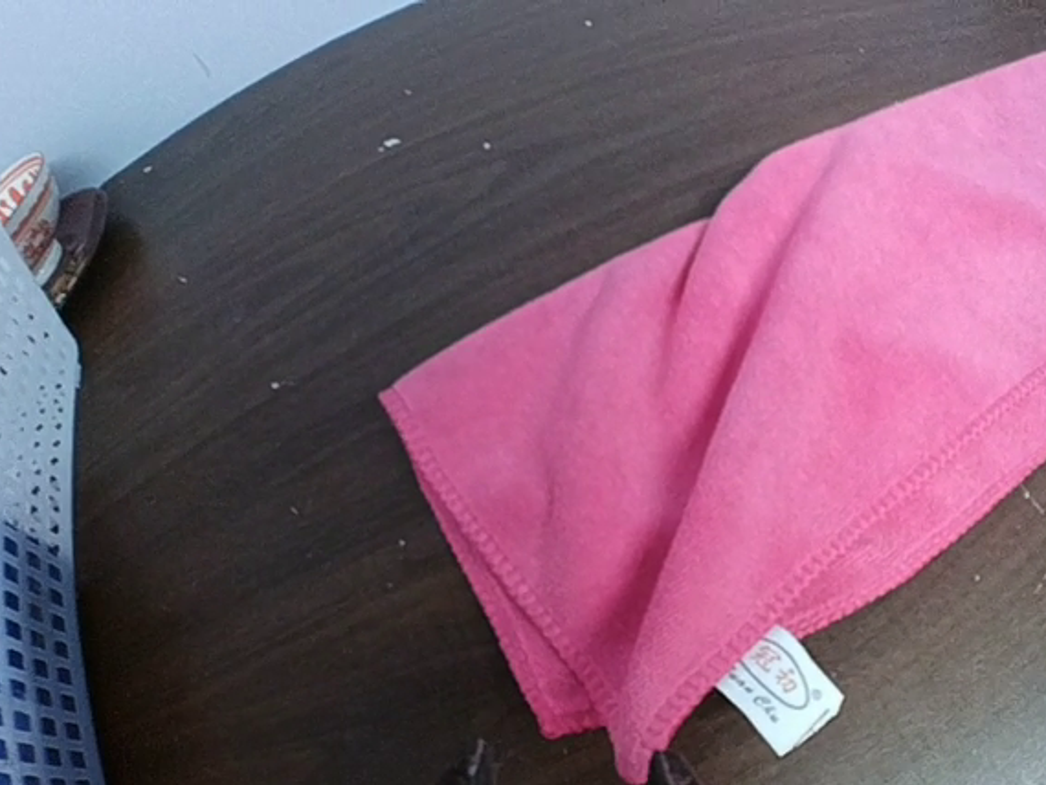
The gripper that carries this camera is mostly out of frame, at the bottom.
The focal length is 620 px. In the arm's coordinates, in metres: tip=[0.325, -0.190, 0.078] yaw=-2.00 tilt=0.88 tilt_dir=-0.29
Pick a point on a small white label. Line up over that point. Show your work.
Small white label: pixel (775, 686)
Where the gripper would land: (608, 761)
Offset right in the image ~ 0.045 m
Offset up in the image ~ 0.017 m
Image right, in the arm's axes = (cos(yaw), sin(yaw)) = (cos(-2.00), sin(-2.00)) = (-0.416, -0.909)
Image up, in the arm's axes = (-sin(yaw), cos(yaw)) = (0.909, -0.416)
Move = offset right * image right + offset up * image up = 0.045 * (-0.416, -0.909) + 0.017 * (0.909, -0.416) = (-0.003, -0.048) m
New position = tip + move = (0.325, -0.190) + (-0.003, -0.048) = (0.322, -0.238) m
Length of the move = sqrt((-0.003)**2 + (-0.048)**2) = 0.048 m
Lined up before the move (within 0.02 m)? 0.048 >= 0.02, so no
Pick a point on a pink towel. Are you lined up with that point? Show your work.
Pink towel: pixel (722, 439)
Where the gripper would land: (608, 761)
Offset right in the image ~ 0.035 m
Offset up in the image ~ 0.082 m
Image right, in the arm's axes = (cos(yaw), sin(yaw)) = (cos(-2.00), sin(-2.00)) = (-0.416, -0.909)
Image up, in the arm's axes = (-sin(yaw), cos(yaw)) = (0.909, -0.416)
Move = offset right * image right + offset up * image up = 0.035 * (-0.416, -0.909) + 0.082 * (0.909, -0.416) = (0.060, -0.066) m
New position = tip + move = (0.325, -0.190) + (0.060, -0.066) = (0.385, -0.256) m
Length of the move = sqrt(0.060**2 + (-0.066)**2) = 0.089 m
Lined up (within 0.02 m)? 0.089 >= 0.02, so no
